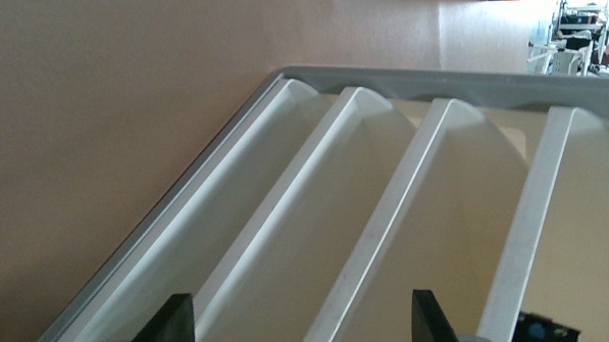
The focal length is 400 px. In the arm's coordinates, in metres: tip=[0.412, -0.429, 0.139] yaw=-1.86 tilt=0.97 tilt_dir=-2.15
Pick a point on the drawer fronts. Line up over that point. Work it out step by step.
Drawer fronts: pixel (388, 208)
Spot straight below the gripper: (120, 212)
Gap right in the picture ≈ 0.067 m
Gap up in the picture ≈ 0.016 m
Picture right, in the arm's axes = (cos(yaw), sin(yaw)) = (cos(-1.86), sin(-1.86)) = (-0.285, -0.958)
Picture up, in the arm's axes = (-sin(yaw), cos(yaw)) = (0.958, -0.285)
Move = gap right * picture right + gap up * picture up = 0.067 * (-0.285, -0.958) + 0.016 * (0.958, -0.285) = (-0.004, -0.069) m
Goal = tip + move = (0.412, -0.429) + (-0.004, -0.069) = (0.408, -0.498) m
Distance to move = sqrt((-0.004)^2 + (-0.069)^2) = 0.069 m
Lined up already (within 0.02 m)? 0.069 >= 0.02, so no
